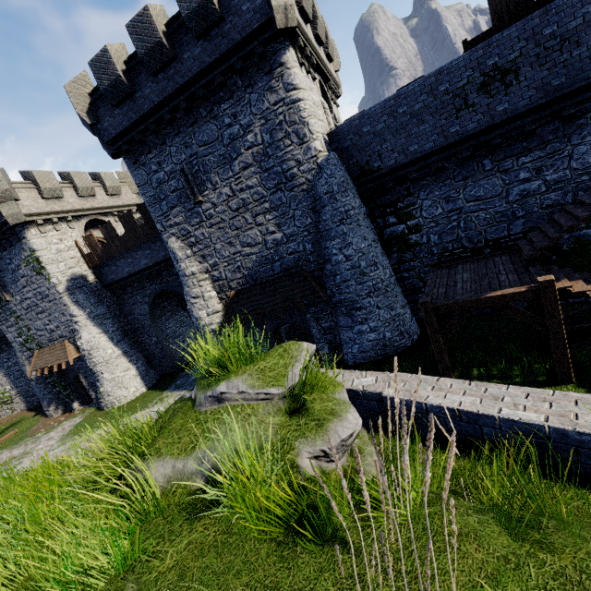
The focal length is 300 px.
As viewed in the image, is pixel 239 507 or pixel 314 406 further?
pixel 314 406

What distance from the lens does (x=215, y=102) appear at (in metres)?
12.7

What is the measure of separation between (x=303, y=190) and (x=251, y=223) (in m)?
2.97

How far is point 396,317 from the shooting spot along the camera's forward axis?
13.2m

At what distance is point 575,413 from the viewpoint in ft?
8.80

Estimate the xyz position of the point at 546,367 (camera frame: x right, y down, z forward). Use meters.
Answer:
(7.68, 2.19, 9.05)

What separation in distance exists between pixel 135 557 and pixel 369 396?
10.3 ft

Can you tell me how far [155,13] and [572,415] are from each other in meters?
17.0

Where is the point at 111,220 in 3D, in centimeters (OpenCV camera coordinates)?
(-1562, -638, 2506)

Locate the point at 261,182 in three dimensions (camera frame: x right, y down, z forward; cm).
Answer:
(-152, -510, 1332)

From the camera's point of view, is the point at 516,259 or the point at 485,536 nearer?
the point at 485,536

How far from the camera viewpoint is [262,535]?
2.68 m

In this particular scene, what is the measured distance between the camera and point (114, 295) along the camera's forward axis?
2331 centimetres

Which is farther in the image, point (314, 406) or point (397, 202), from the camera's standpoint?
point (397, 202)

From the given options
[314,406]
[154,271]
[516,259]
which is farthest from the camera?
[154,271]

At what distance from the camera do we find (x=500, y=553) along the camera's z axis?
77.8 inches

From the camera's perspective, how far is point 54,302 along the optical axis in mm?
20953

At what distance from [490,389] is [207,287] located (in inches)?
577

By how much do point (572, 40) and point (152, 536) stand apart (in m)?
15.4

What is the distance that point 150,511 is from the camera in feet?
11.0

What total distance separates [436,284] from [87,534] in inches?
428

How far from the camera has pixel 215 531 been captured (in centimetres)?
288

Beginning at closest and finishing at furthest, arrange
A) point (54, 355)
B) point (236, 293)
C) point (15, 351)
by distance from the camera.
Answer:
point (236, 293) < point (54, 355) < point (15, 351)
